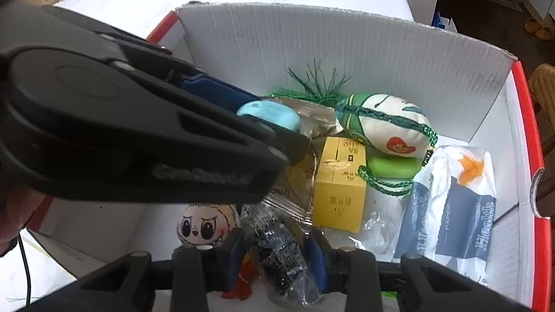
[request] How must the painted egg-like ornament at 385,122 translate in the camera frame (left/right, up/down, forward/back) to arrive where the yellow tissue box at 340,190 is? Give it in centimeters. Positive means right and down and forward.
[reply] -3.5, 4.4, -2.0
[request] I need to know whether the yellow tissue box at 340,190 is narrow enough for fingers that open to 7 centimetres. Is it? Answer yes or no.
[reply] yes
